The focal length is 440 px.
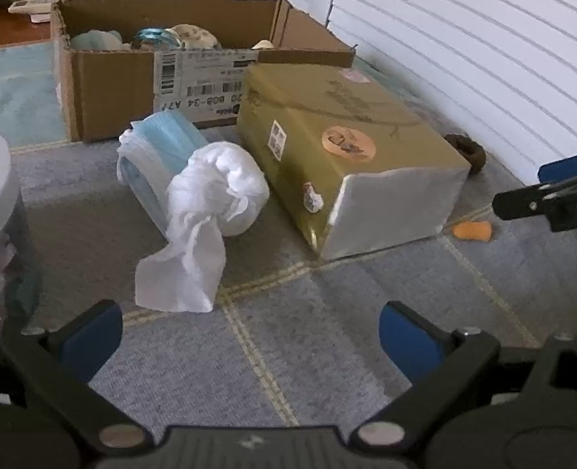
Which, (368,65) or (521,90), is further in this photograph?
(368,65)

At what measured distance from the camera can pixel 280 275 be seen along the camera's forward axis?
0.228 metres

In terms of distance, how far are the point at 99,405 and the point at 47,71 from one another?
0.376 metres

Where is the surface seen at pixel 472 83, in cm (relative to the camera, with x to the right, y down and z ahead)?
(19.5, -15.4, 41.4)

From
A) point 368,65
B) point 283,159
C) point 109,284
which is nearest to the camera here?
point 109,284

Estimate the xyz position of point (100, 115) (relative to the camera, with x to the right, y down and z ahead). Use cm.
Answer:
(-12.3, -7.8, 26.3)

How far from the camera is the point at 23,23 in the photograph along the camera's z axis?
56.5cm

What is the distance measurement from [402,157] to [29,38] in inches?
23.24

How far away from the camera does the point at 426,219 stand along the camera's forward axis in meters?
0.259

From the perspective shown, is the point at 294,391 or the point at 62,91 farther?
the point at 62,91

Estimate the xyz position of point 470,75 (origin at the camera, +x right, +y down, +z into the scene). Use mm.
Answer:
(195, -162, 414)

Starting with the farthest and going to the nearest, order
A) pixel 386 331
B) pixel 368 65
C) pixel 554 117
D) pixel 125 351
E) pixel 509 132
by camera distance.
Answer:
pixel 368 65 > pixel 509 132 > pixel 554 117 > pixel 125 351 > pixel 386 331

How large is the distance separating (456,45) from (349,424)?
40.2 centimetres

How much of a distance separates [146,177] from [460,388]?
18.9 centimetres

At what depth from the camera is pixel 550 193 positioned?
8.19 inches

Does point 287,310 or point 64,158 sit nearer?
point 287,310

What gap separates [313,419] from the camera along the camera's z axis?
0.572 ft

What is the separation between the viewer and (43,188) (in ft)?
0.771

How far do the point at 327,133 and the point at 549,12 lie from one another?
28.0 cm

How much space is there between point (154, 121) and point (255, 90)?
0.228ft

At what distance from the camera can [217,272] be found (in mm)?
197

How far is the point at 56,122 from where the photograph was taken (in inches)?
11.33

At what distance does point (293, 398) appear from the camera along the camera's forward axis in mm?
180
